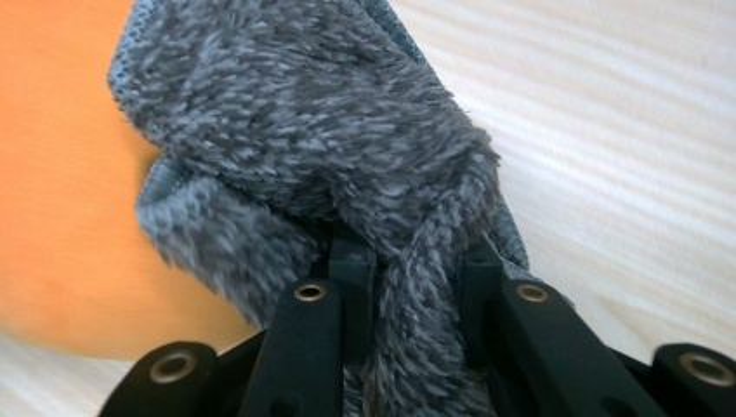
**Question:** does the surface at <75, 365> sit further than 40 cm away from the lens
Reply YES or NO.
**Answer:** NO

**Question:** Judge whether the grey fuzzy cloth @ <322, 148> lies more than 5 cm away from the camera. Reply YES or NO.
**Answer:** YES

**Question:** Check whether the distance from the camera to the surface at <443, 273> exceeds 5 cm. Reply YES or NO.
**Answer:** YES

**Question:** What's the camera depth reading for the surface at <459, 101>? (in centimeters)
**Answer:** 18.1 cm

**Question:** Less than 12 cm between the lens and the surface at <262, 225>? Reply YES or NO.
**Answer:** YES

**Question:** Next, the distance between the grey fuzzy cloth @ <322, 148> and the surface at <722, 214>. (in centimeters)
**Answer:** 17.8 cm

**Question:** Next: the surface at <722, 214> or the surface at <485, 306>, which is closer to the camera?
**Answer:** the surface at <485, 306>

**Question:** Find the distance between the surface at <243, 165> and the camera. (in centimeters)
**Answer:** 8.4 cm

